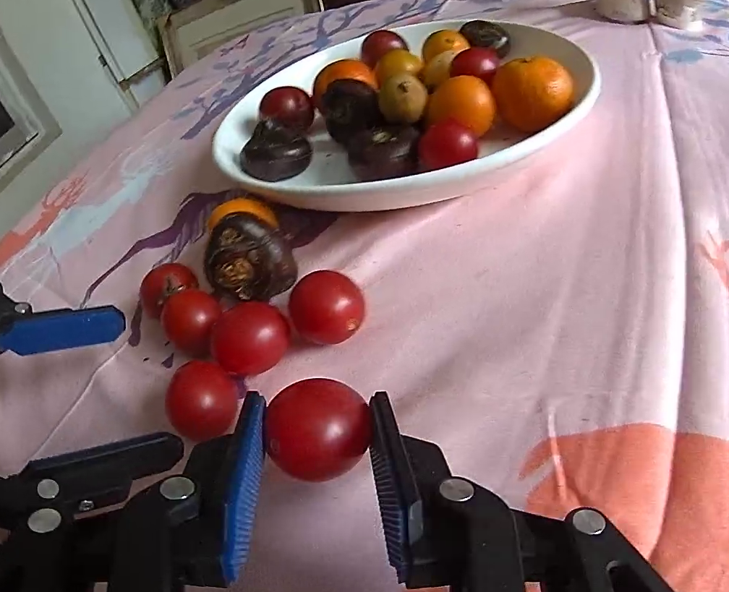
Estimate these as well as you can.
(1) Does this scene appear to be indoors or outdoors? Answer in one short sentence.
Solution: The scene appears to be indoors.
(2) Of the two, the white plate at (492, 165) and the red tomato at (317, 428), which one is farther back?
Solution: The white plate
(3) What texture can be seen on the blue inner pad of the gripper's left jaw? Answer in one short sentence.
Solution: The blue pad has a ridged texture.
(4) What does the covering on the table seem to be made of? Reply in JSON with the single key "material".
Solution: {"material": "fabric"}
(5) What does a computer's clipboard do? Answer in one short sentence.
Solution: It temporarily holds copied or cut data so that it can be pasted elsewhere.
